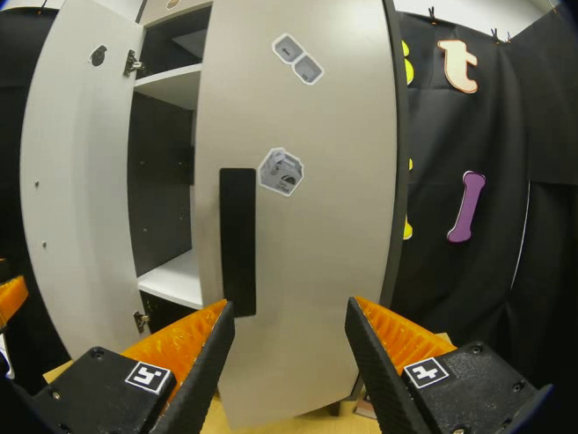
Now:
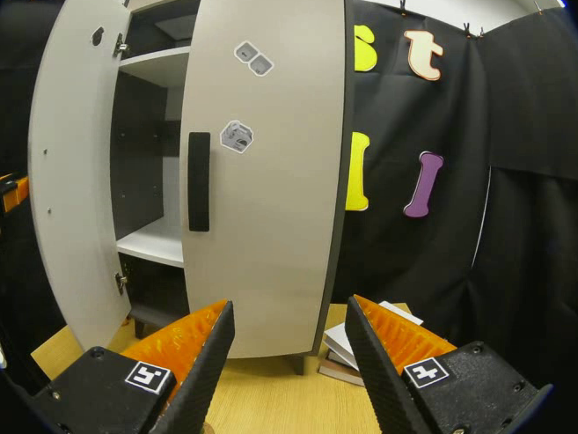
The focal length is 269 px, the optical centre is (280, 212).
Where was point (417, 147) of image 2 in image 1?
[460, 166]
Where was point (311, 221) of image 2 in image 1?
[363, 266]
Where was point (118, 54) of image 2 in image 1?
[131, 73]
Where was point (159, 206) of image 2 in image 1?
[186, 240]
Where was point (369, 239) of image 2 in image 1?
[412, 269]
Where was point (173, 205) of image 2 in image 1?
[203, 237]
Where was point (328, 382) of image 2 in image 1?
[363, 422]
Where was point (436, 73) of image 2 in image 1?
[473, 85]
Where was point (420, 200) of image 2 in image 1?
[464, 223]
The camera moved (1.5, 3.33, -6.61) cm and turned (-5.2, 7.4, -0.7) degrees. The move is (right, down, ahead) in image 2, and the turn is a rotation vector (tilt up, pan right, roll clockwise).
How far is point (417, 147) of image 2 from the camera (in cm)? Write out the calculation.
In image 1: (460, 166)
Lens distortion: too large to triangulate
Estimated depth ≈ 89.2 cm
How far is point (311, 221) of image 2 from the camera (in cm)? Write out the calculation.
In image 1: (363, 266)
Lens distortion: too large to triangulate
Estimated depth ≈ 41.1 cm
